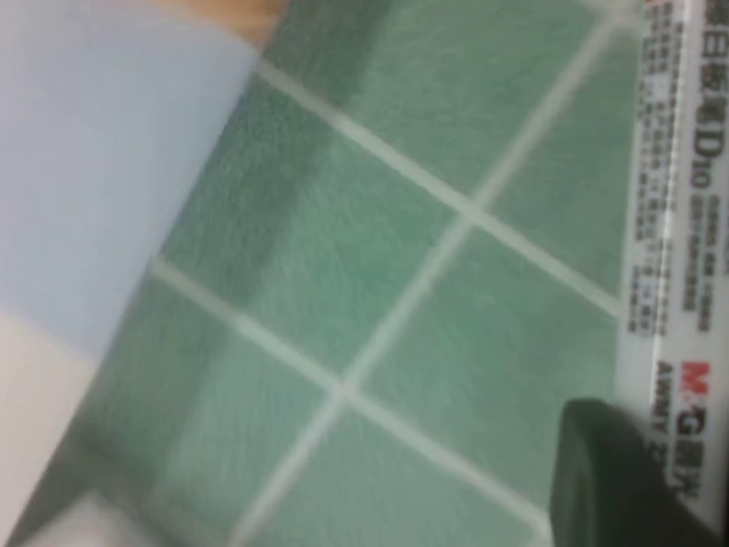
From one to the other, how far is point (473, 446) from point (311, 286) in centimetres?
4.4

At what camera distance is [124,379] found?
6.45 inches

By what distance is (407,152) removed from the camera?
15.7cm

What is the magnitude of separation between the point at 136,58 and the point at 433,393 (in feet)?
0.264

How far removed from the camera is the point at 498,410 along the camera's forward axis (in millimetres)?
162

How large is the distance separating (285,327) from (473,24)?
2.57 inches

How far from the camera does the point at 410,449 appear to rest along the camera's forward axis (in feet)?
0.537

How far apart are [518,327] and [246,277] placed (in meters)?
0.052

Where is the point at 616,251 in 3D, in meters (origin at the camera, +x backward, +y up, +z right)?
(-0.158, 0.004, 0.046)

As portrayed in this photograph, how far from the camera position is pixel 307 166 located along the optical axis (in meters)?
0.158

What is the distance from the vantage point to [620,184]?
157mm

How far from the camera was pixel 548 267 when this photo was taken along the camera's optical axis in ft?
0.522

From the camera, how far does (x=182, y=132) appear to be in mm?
142

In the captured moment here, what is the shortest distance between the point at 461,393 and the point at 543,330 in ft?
0.064

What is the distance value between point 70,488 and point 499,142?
107 millimetres

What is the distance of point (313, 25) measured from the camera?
15.5cm

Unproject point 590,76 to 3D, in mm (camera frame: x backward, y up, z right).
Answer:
(-155, 35, 40)

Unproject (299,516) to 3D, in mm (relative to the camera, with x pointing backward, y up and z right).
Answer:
(-166, -48, -13)
